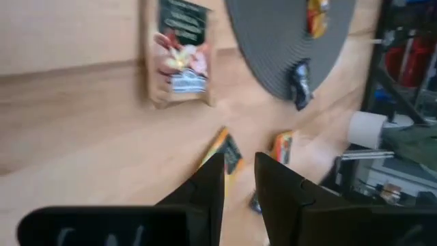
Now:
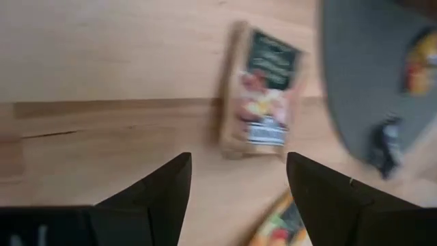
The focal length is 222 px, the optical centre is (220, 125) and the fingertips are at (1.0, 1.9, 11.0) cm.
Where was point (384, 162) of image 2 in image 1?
[297, 95]
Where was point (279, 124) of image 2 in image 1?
[199, 74]
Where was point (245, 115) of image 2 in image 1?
[166, 70]
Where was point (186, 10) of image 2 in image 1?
out of view
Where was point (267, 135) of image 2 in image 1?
[190, 84]
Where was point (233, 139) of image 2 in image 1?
[160, 91]
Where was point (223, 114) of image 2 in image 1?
[147, 72]
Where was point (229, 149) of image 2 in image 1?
[159, 101]
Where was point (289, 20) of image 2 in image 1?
out of view
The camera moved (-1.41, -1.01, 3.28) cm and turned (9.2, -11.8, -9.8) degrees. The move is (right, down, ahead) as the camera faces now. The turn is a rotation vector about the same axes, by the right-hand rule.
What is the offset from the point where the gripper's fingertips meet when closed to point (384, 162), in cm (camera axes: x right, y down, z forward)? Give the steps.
Match in image 1: (297, 95)
Lens distortion: small, but there's too little parallax to triangulate reliably
Depth by eye ≈ 22.9 cm
Right of the camera ≈ 17.2 cm
Down from the camera ≈ 3.9 cm
From the fingertips = (right, down, depth) − fingertips = (17.2, 3.9, 22.9) − (1.0, 1.9, 11.0) = (16.2, 2.0, 11.9) cm
Between the fingers? no
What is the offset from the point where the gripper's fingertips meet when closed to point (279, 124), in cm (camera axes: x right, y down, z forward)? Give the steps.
Match in image 1: (199, 74)
Lens distortion: small
With the camera's turn undone = (199, 74) rotated by (-9.2, 11.8, 9.8) degrees = (251, 111)
Shift in x = 251 − 279 = -28 px
Pixels from centre = 251 − 220 = 31 px
Depth = (focal length × move right − pixels from centre × move ahead) ÷ shift = (222 × (-1.41) − 31 × 3.28) ÷ (-28) = (-313.02 − 101.68) ÷ (-28) = -414.7 ÷ (-28) = 14.8 cm
Right of the camera = (x − centre x) × depth ÷ focal length = (279 − 220) × 14.8 ÷ 222 = 3.9 cm
Down from the camera = (y − centre y) × depth ÷ focal length = (124 − 125) × 14.8 ÷ 222 = -0.1 cm
From the fingertips = (right, down, depth) − fingertips = (3.9, -0.1, 14.8) − (1.0, 1.9, 11.0) = (2.9, -2.0, 3.8) cm
Between the fingers? no
